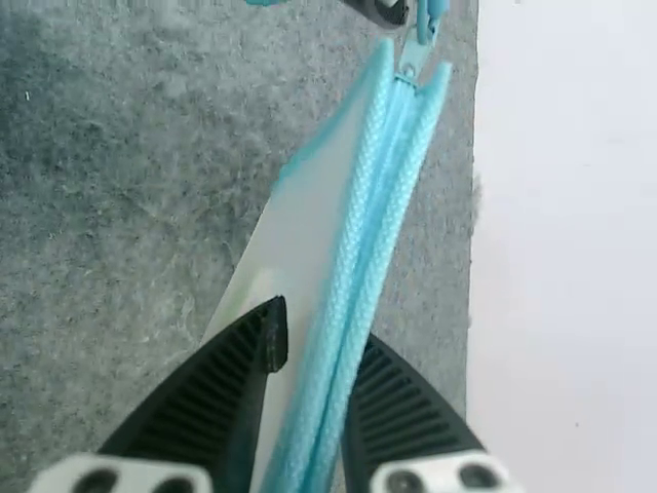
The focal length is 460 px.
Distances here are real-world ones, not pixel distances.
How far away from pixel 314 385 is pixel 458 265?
1.554ft

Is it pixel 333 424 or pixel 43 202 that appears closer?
pixel 333 424

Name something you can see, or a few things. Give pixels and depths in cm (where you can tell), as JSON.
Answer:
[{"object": "slider", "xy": [412, 68]}, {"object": "pouch", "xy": [307, 216]}, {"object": "zip", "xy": [380, 195], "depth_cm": 11.5}]

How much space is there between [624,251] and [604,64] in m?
0.19

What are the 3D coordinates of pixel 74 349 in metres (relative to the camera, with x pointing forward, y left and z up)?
(0.277, 0.157, -0.061)

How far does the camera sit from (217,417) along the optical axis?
0.295 feet

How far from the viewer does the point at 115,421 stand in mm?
295

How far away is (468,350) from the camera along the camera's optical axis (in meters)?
0.57

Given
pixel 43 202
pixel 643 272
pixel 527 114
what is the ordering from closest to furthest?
pixel 43 202
pixel 643 272
pixel 527 114

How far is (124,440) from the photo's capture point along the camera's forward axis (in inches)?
3.14

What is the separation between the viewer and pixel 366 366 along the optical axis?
0.11 metres

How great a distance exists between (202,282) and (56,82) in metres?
0.15

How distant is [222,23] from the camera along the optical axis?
0.33 meters

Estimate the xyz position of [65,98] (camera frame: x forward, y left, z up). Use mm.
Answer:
(269, 158, 86)

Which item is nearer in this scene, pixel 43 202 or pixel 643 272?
pixel 43 202

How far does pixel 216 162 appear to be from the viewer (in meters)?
0.33

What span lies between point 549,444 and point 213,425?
20.16 inches

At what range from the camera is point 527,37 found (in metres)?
0.52
